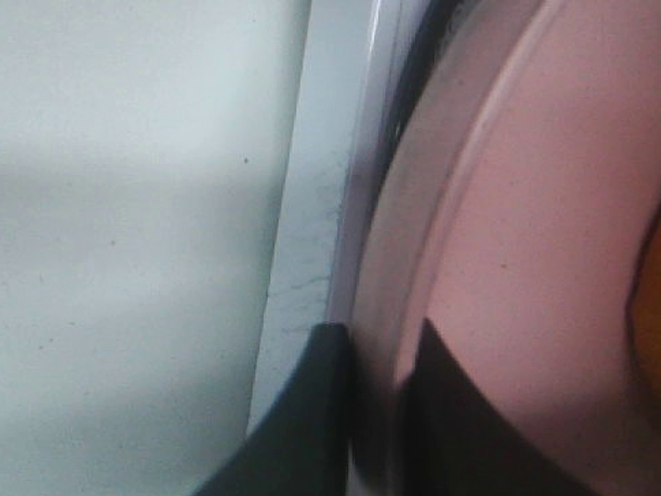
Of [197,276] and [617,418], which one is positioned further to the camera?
[197,276]

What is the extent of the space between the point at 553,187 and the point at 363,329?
0.051 metres

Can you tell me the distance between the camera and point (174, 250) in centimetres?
19.9

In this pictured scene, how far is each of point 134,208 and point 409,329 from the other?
119 mm

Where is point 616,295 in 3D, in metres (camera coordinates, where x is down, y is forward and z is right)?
(0.010, 0.146, 0.061)

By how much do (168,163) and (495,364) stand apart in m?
0.108

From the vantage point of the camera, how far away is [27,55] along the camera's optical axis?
0.167 m

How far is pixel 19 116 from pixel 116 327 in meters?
0.062

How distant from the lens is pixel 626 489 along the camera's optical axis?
15.3 centimetres

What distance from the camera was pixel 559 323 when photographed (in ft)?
0.459

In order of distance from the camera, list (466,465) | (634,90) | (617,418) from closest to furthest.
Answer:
(466,465), (634,90), (617,418)

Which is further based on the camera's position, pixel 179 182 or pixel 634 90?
pixel 179 182

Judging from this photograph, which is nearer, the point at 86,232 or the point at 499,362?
the point at 499,362

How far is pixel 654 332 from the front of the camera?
14.5cm

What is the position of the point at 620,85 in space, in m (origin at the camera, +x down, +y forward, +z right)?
(-0.031, 0.127, 0.055)

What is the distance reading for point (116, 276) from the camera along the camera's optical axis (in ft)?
0.629

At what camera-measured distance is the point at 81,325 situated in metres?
0.190

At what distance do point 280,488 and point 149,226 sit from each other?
13.4 cm

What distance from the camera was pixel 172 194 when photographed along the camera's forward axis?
195mm

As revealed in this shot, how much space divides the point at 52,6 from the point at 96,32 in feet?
0.038

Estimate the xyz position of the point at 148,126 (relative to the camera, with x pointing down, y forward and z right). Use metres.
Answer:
(-0.033, 0.187, -0.050)

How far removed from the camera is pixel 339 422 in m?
0.089

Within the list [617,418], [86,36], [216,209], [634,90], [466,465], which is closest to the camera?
[466,465]
